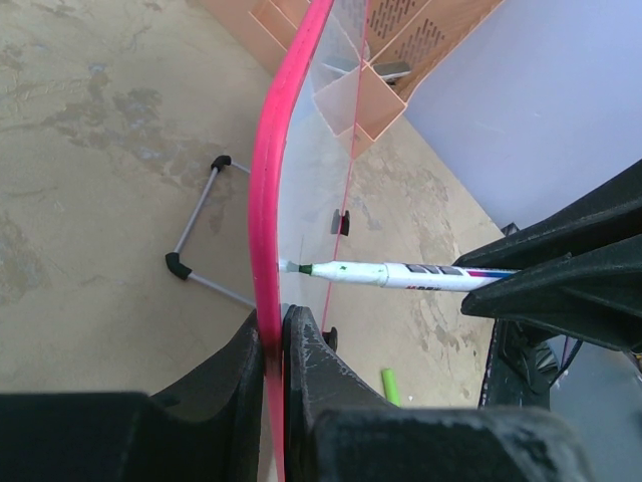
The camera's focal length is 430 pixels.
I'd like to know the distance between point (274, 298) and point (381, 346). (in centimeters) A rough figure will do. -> 39 cm
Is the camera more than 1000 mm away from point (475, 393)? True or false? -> false
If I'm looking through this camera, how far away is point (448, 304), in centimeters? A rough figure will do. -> 61 cm
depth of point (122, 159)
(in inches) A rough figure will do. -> 15 in
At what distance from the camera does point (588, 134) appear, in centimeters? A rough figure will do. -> 79 cm
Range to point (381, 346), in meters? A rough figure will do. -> 0.47 m
